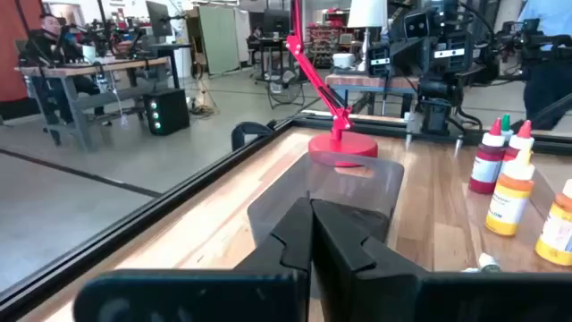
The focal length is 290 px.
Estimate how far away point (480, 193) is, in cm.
46.5
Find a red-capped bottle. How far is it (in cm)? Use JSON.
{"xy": [492, 150], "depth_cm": 43.6}
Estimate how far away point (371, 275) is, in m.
0.06
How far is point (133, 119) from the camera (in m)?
4.24
